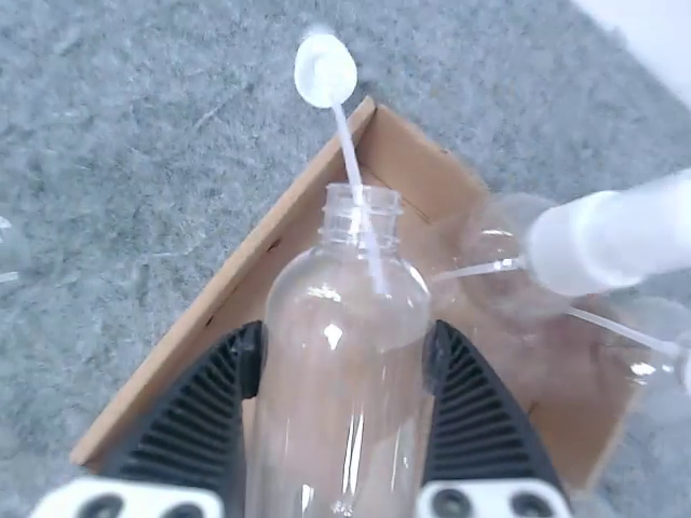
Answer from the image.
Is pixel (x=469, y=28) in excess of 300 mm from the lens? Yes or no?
No.

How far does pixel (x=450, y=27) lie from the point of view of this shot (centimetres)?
24.4 cm.

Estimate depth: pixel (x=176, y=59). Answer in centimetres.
22.2 cm.

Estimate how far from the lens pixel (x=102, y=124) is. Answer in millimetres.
212 mm.

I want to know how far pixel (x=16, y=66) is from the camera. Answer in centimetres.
20.9 cm.

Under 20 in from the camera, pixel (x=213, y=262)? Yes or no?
Yes.

